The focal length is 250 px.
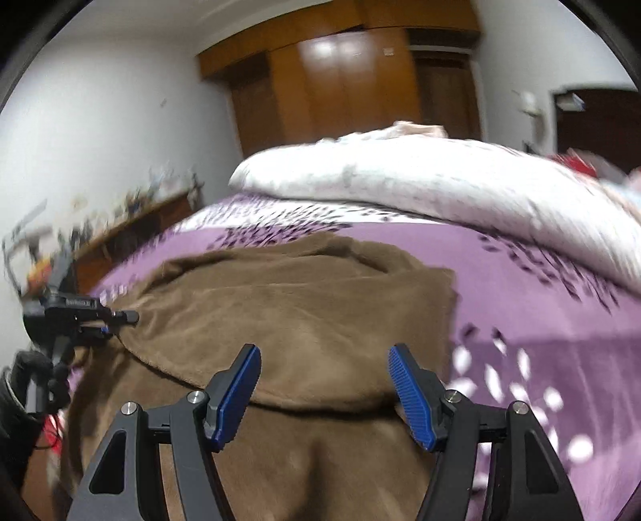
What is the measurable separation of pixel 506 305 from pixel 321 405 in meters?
0.23

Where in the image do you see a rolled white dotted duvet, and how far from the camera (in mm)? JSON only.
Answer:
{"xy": [440, 184], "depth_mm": 401}

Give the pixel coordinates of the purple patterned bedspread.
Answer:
(540, 320)

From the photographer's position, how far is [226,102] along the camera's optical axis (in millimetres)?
2686

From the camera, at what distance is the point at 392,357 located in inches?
4.34

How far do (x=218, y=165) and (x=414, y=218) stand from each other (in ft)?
10.25

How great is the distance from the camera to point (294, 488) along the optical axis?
0.13 metres

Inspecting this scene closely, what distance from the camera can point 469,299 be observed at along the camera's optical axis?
9.73 inches

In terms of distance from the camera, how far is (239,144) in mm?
3137

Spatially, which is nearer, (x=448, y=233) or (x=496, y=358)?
(x=496, y=358)

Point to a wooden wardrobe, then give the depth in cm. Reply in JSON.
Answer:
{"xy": [352, 79], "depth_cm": 188.2}

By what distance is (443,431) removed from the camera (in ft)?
0.20

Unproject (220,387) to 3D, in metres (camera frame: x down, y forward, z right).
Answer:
(0.038, 0.080, -0.039)

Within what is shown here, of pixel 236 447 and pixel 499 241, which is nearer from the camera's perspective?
pixel 236 447

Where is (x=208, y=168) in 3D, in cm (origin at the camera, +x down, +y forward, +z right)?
(-144.0, 260.0, -145.2)

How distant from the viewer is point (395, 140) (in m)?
0.52

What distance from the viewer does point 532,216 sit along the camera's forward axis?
0.28 metres

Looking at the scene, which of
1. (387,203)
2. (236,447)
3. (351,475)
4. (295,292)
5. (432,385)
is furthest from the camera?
(387,203)

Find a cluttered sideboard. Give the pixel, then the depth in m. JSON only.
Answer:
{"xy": [134, 220], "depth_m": 1.448}

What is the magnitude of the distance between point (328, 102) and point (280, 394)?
108.81 inches

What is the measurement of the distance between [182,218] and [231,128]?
2.00 meters
